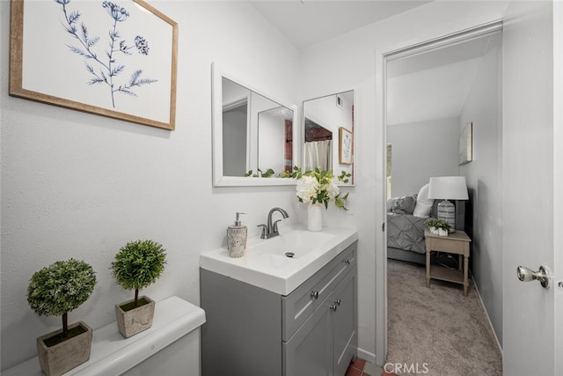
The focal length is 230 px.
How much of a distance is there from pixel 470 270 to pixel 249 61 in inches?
140

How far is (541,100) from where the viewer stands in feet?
2.54

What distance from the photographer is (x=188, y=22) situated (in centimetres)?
112

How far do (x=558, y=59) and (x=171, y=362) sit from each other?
156 centimetres

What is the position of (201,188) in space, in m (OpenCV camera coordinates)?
(-0.41, 0.00, 1.18)

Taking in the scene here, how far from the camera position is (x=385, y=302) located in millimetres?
1659

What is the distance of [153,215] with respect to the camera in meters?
0.99

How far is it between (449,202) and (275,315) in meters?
3.22

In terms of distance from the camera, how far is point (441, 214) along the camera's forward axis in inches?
122

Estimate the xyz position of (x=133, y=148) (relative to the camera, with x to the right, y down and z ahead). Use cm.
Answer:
(-59, -16, 92)

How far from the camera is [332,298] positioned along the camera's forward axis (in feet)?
4.15

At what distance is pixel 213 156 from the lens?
1224 millimetres

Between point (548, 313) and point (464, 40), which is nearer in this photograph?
point (548, 313)

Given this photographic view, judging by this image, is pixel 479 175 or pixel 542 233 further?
pixel 479 175

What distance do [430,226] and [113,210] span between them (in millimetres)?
3134

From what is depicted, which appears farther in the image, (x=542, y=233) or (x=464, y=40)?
(x=464, y=40)

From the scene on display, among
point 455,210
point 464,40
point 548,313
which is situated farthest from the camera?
point 455,210

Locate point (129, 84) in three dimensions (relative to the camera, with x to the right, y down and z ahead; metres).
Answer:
(-0.59, -0.40, 0.90)

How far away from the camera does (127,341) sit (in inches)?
28.9

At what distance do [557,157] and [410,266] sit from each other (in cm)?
307

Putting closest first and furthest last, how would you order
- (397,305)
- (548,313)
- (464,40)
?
(548,313), (464,40), (397,305)

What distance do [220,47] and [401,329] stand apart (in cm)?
248

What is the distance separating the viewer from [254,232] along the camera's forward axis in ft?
4.95
